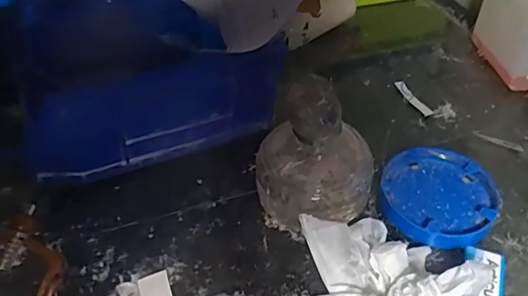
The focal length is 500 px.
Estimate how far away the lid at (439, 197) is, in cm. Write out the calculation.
Endpoints: (377, 197), (500, 197)
Actual size ≈ 8.6 cm
Apparent size = 500 − 377 = 123 px
Depth = focal length × actual size / apparent size = 500 × 8.6 / 123 = 35.0 cm
